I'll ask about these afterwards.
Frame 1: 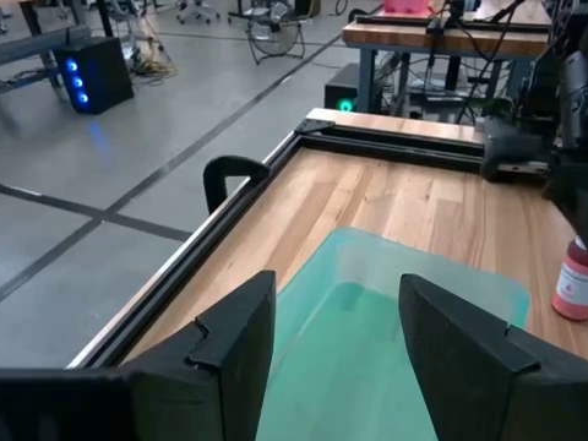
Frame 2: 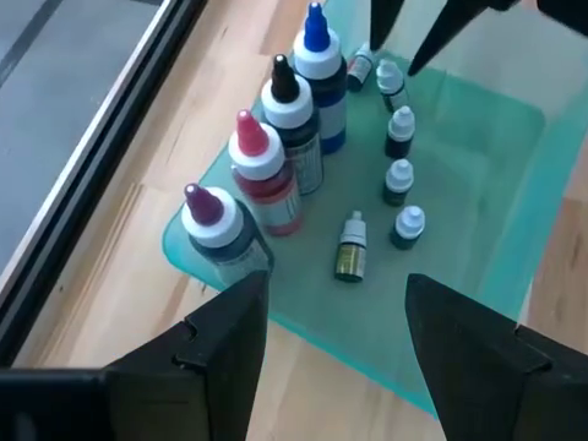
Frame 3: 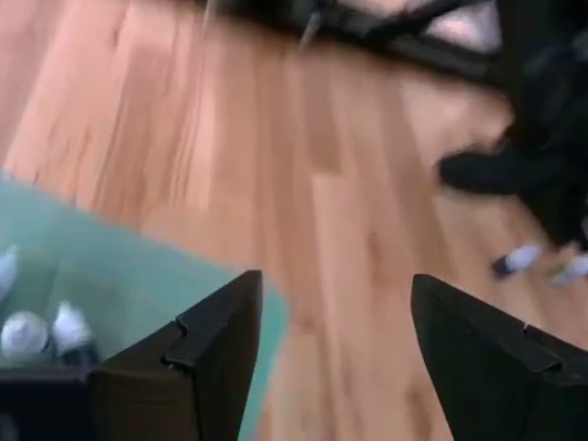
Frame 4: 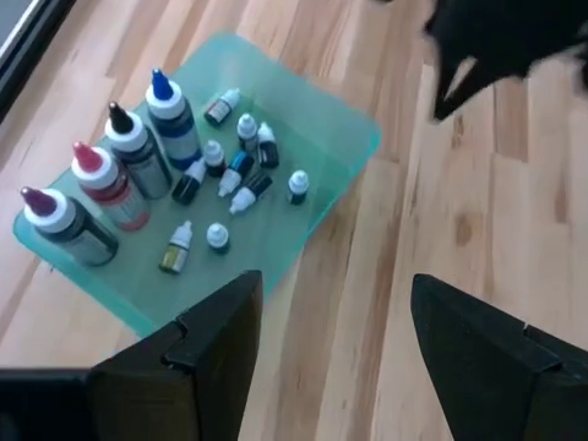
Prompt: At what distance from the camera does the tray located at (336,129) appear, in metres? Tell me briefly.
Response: Around 0.40 m.

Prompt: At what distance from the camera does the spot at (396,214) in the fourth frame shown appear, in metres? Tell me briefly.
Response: Roughly 0.40 m from the viewpoint.

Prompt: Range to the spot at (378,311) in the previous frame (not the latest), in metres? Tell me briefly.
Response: Close to 0.31 m.

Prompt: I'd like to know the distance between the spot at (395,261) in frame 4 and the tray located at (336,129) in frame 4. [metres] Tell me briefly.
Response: They're about 0.14 m apart.

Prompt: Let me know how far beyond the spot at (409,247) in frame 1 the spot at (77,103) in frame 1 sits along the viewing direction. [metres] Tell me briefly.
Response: Approximately 2.93 m.

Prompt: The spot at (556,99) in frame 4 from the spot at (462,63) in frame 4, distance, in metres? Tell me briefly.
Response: It's about 0.29 m.

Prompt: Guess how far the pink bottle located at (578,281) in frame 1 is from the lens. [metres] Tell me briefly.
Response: Roughly 0.36 m from the viewpoint.

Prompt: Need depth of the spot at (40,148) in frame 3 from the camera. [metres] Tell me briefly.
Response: The depth is 0.28 m.

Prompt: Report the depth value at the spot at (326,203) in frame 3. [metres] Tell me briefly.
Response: 0.35 m, roughly.

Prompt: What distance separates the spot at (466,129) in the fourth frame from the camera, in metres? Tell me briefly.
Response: 0.44 m or so.

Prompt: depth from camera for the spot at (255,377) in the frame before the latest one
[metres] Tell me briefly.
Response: Roughly 0.25 m from the viewpoint.

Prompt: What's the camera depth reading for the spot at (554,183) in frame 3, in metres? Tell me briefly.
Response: It's roughly 0.28 m from the lens.

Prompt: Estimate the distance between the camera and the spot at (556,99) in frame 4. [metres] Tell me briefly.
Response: I'd say 0.47 m.

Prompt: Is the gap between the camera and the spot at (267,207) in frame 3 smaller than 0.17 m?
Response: Nope

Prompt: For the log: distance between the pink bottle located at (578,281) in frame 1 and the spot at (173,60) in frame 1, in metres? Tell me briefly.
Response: My estimate is 4.75 m.

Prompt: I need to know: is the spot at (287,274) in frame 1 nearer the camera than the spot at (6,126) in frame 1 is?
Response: Yep

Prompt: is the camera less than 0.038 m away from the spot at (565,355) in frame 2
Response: Nope

